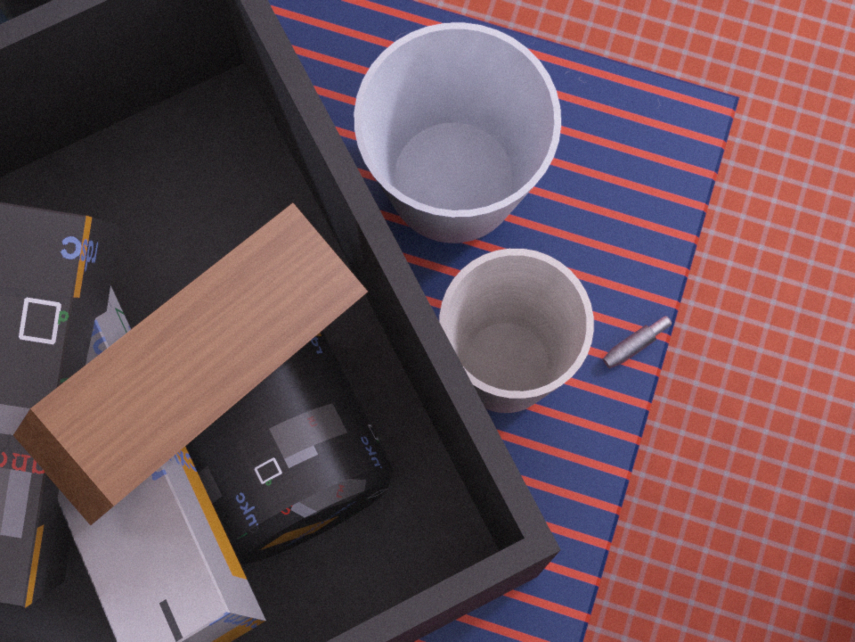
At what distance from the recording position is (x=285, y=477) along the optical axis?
640 mm

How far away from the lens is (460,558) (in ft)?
2.345

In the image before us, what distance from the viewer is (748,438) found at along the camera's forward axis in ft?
4.723

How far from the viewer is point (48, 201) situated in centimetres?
75.6

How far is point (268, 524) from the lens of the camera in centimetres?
64.1

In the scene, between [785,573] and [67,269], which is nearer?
[67,269]

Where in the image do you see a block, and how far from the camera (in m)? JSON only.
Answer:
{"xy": [187, 363], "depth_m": 0.583}

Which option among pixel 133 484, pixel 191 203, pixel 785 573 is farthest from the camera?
pixel 785 573

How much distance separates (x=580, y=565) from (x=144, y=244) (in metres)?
0.257

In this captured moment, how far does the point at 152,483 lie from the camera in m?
0.615

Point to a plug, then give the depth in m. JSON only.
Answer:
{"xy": [635, 342], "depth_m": 0.734}

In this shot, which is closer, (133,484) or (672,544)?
(133,484)

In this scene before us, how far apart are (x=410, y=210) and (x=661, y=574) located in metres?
0.800

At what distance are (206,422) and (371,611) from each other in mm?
170

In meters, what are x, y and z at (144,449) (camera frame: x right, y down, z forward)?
(-0.103, 0.047, 0.569)

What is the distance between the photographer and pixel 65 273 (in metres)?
0.600

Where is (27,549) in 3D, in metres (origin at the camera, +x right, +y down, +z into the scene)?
(-0.155, 0.088, 0.600)

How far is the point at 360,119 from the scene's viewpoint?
26.87 inches

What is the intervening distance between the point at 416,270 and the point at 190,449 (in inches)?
6.08
